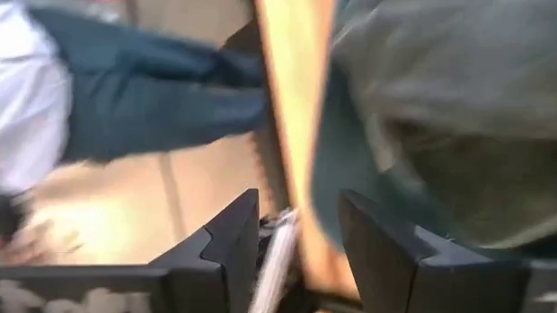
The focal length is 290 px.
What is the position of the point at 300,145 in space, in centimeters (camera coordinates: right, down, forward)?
(2.9, -1.4, 38.8)

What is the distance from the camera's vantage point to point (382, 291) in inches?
2.92

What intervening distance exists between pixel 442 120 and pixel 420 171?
3.7cm

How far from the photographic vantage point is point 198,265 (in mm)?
56

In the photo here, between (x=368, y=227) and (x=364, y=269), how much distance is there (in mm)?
14

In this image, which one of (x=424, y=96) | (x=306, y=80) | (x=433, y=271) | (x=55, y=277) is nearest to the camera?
(x=55, y=277)

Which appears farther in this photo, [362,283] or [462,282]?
[362,283]

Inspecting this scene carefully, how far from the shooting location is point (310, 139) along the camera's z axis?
37.7 cm

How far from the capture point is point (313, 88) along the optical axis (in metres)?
0.36

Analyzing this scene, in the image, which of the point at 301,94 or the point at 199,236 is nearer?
the point at 199,236

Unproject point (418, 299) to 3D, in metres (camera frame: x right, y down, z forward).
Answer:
(0.029, 0.029, 0.059)

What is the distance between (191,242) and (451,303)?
0.171 ft

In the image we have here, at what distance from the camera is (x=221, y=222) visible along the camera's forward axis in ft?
0.25

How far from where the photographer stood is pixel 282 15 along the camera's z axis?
1.186 ft

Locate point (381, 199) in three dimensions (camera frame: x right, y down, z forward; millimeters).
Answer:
(71, 30, 201)

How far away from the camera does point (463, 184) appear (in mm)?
166

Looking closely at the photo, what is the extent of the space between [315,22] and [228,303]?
33.7 centimetres

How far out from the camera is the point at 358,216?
0.09 m

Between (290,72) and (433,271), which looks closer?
(433,271)

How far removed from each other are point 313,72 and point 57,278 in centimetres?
34.7

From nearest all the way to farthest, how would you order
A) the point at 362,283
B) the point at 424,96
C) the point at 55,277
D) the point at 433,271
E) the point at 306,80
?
1. the point at 55,277
2. the point at 433,271
3. the point at 362,283
4. the point at 424,96
5. the point at 306,80

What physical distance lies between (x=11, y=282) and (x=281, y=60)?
37.3 centimetres

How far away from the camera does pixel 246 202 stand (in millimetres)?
93
